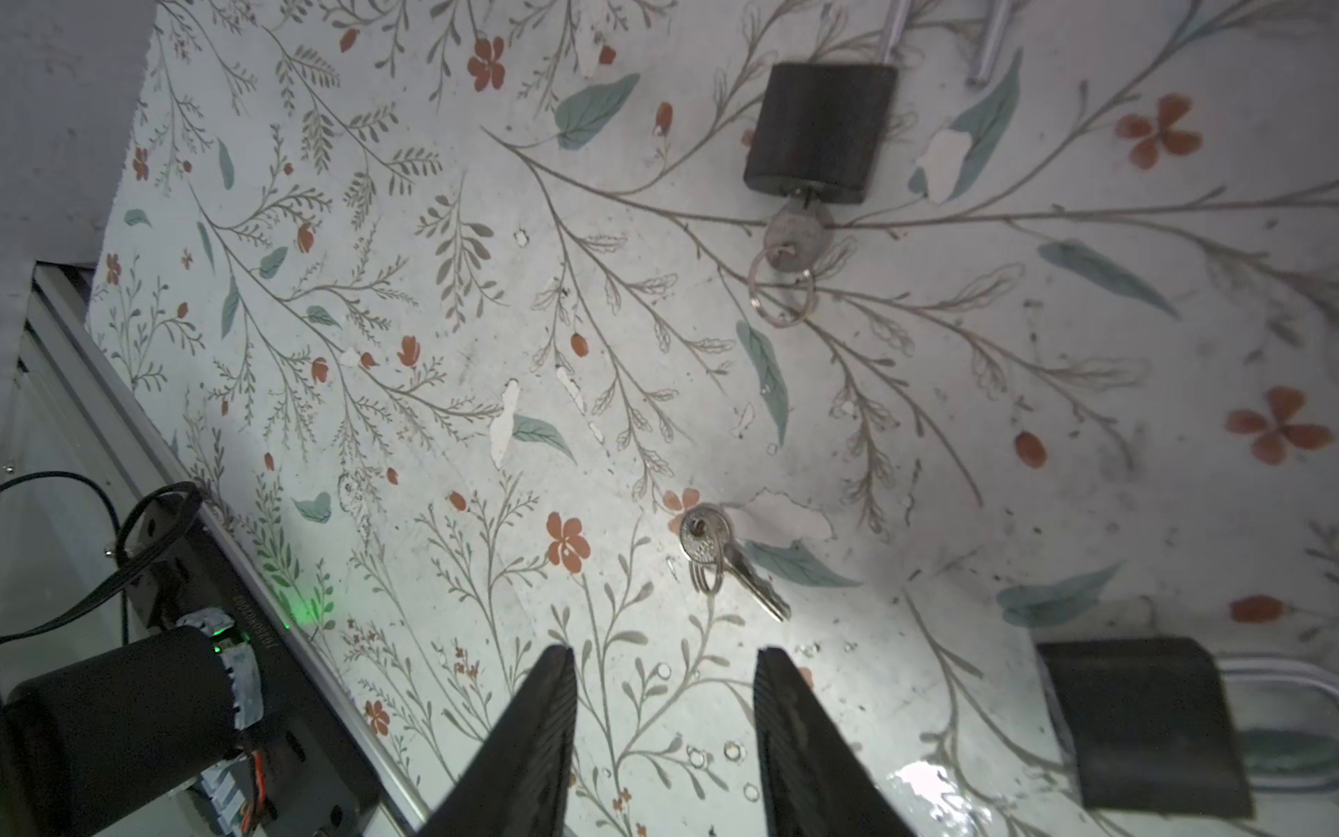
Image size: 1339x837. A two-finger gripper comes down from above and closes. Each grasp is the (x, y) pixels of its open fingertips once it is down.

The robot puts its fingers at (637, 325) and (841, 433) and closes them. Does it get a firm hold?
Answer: No

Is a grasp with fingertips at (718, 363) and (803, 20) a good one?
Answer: Yes

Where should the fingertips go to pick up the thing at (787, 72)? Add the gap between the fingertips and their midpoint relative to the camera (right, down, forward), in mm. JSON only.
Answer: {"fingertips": [[693, 163], [930, 230]], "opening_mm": 67, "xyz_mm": [37, -54, 128]}

